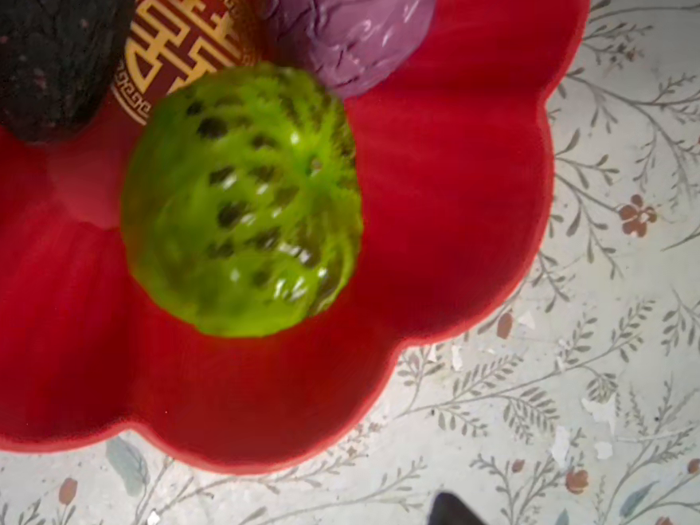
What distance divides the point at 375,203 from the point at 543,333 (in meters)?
0.107

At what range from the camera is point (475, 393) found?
0.262 metres

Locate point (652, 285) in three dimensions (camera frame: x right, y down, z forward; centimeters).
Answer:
(13.2, 0.8, 29.6)

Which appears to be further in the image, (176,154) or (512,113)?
(512,113)

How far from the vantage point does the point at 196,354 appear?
17.6cm

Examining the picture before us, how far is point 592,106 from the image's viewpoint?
10.61 inches

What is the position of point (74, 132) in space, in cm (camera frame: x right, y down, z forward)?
(-8.2, -3.6, 14.5)

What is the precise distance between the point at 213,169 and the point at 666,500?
287 mm

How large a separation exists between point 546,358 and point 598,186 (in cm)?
7.5

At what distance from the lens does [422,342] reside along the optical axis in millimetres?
185

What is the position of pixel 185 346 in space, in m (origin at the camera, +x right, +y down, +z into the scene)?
(-0.055, 0.027, 0.175)

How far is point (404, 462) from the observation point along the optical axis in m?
0.251

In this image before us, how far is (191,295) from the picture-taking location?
0.444 ft

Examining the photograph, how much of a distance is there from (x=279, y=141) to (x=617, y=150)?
196mm

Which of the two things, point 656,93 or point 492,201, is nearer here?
point 492,201

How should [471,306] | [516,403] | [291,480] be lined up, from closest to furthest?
[471,306] → [291,480] → [516,403]

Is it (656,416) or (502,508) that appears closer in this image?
(502,508)

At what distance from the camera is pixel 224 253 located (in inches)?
5.12

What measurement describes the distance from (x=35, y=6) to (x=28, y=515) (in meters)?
0.168

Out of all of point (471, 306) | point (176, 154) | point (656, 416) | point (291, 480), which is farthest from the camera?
point (656, 416)

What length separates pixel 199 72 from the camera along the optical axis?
18.8 cm

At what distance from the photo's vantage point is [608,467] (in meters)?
0.298

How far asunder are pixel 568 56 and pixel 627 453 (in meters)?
0.187
